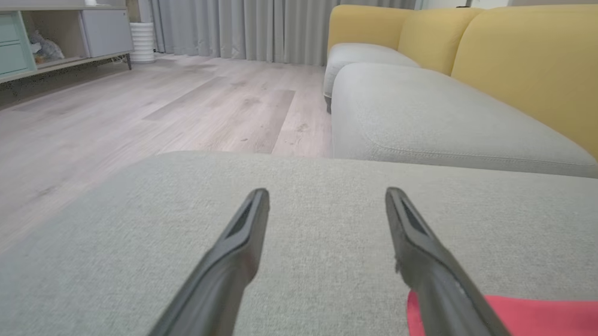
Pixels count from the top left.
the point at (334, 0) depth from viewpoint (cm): 327
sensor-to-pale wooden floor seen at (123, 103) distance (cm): 181
